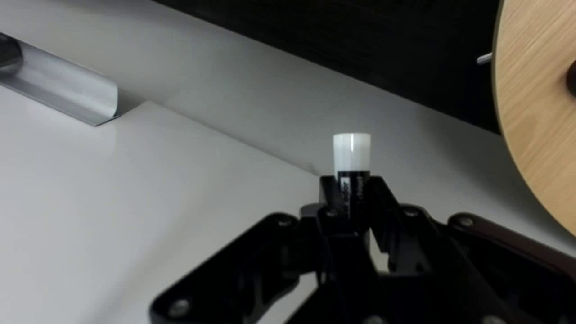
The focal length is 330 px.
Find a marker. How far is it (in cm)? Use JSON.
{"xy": [351, 142], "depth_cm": 15.6}
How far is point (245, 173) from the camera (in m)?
0.418
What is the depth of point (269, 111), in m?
0.659
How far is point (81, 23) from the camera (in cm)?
76.7
